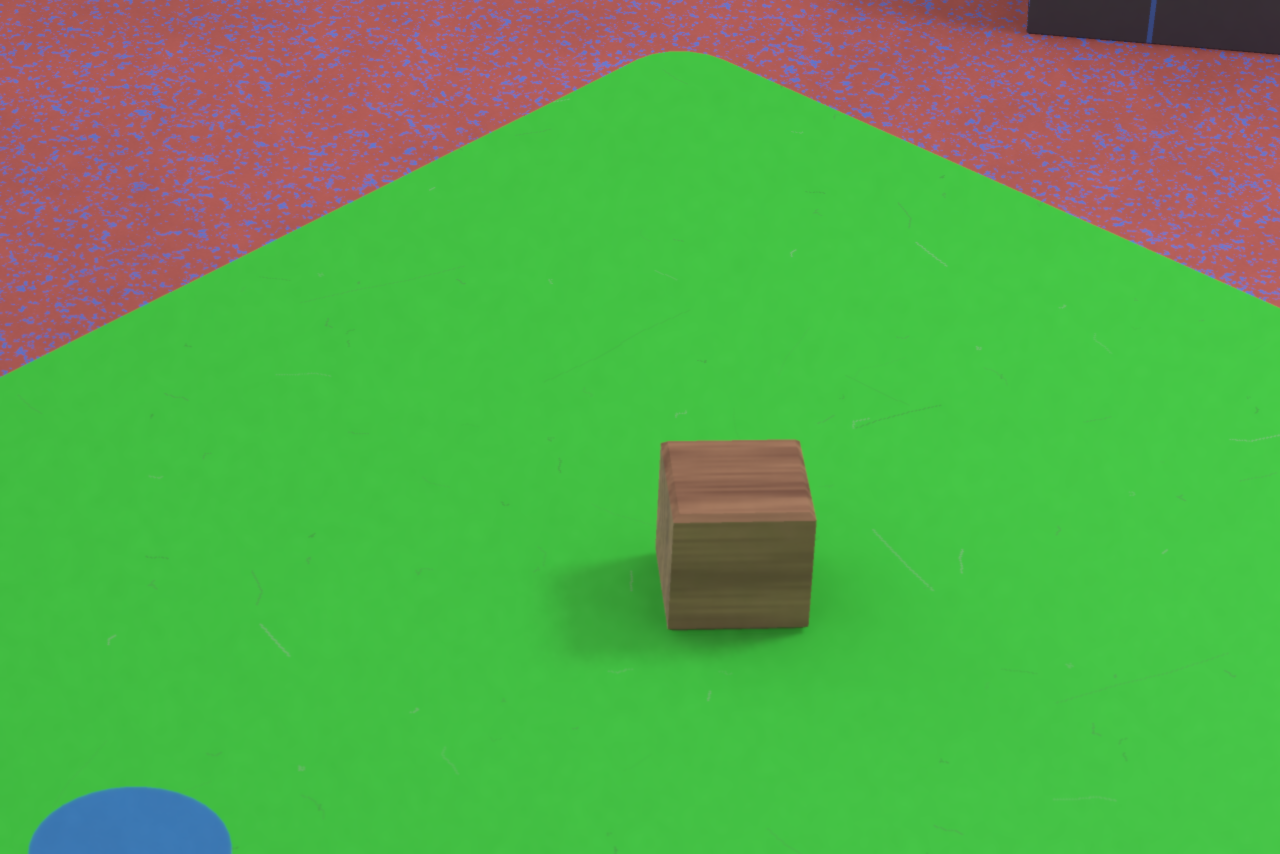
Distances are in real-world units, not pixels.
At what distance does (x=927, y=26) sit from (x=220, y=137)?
215 millimetres

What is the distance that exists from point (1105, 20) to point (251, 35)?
0.810ft

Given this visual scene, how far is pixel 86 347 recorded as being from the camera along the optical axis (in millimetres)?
994

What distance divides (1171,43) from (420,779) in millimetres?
406

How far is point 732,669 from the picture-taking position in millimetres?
892

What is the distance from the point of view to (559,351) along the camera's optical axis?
100.1 cm

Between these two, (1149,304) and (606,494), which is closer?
(606,494)

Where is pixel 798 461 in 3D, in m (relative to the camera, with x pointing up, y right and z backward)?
(-0.008, 0.036, -0.905)

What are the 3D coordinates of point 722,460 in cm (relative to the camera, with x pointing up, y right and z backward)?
(-0.8, 1.9, -90.4)

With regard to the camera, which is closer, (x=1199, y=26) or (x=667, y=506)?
(x=667, y=506)

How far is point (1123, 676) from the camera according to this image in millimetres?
896

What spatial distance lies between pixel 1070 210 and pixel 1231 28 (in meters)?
0.11

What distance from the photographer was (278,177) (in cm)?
107.1

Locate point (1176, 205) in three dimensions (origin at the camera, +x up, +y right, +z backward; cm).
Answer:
(6.0, 14.6, -107.7)

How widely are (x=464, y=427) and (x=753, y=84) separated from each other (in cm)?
19.6

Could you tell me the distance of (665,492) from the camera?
2.960ft

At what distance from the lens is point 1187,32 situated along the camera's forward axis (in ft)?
3.78

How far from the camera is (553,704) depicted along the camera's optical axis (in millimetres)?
879

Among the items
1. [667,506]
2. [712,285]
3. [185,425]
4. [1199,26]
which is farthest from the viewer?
[1199,26]

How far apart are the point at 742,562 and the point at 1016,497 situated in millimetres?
92

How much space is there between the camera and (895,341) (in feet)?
3.32

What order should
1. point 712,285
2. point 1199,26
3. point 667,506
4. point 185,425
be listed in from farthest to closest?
point 1199,26 > point 712,285 > point 185,425 > point 667,506
